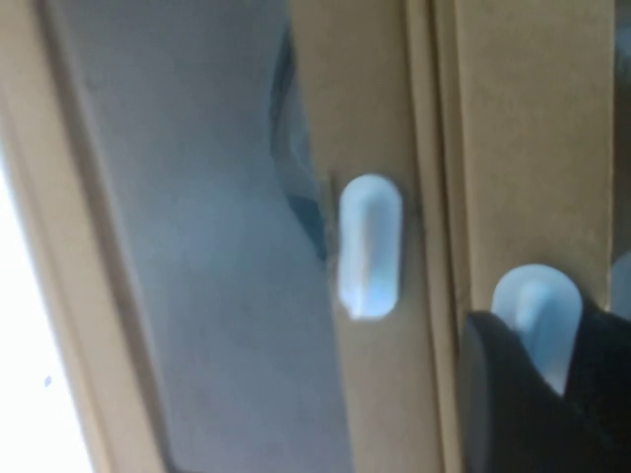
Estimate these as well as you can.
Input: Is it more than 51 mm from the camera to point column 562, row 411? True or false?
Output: true
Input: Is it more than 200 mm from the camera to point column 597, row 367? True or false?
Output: false
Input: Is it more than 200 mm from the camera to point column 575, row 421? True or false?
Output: false
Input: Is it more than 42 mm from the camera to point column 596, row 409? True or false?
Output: true
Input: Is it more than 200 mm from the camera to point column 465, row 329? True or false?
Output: false
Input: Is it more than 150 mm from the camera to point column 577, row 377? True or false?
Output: false
